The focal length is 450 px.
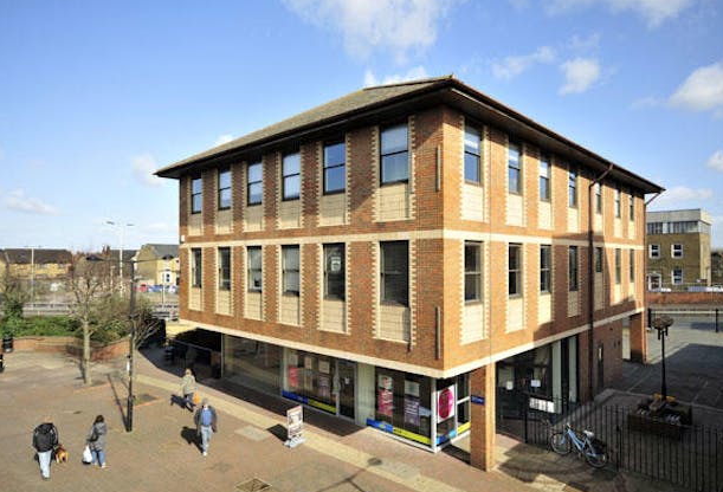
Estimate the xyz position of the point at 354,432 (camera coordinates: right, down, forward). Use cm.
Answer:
(-23, 595, 1432)

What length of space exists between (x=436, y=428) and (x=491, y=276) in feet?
15.3

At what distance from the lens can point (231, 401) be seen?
17.6 m

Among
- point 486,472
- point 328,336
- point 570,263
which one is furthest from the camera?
point 570,263

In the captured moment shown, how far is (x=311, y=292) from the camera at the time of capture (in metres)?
14.4

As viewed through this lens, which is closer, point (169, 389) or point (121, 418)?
point (121, 418)

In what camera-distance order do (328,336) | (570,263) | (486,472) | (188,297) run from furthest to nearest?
(188,297), (570,263), (328,336), (486,472)

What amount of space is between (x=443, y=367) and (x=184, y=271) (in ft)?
45.5

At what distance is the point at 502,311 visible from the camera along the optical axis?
42.7 ft

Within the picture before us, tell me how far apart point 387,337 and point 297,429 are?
13.4 ft

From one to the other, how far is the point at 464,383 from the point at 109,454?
420 inches

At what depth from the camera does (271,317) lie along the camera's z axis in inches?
625

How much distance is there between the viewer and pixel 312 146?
14.5m

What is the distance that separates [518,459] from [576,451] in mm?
1616

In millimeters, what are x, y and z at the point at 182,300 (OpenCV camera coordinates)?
(-8115, 2493, 20320)

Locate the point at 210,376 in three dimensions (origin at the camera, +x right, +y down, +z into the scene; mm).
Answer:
(-7312, 6304, 21598)

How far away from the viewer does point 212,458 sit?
12390 millimetres

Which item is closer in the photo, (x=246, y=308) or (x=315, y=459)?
(x=315, y=459)

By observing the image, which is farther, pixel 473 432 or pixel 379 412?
pixel 379 412

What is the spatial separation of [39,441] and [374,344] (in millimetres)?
8572

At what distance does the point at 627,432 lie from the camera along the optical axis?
14.5m

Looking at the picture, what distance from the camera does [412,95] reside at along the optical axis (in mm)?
10832

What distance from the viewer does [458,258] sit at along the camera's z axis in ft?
38.1
